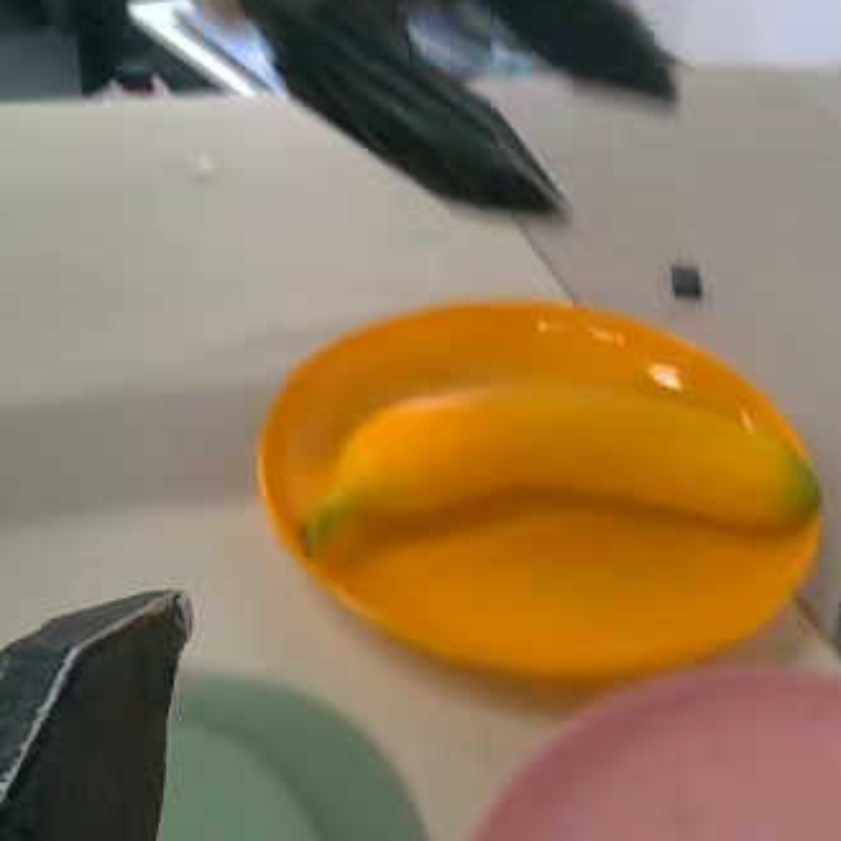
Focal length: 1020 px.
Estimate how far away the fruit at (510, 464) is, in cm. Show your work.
Actual size ≈ 16.3 cm
Endpoints: (335, 473), (797, 450)
Apparent size = √((797 − 335)² + (473 − 450)²) = 463 px
Depth = focal length × actual size ÷ apparent size = 1020 × 16.3 ÷ 463 = 35.9 cm
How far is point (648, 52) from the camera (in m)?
0.278
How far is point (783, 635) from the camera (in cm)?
33.3
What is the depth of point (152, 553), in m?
0.336
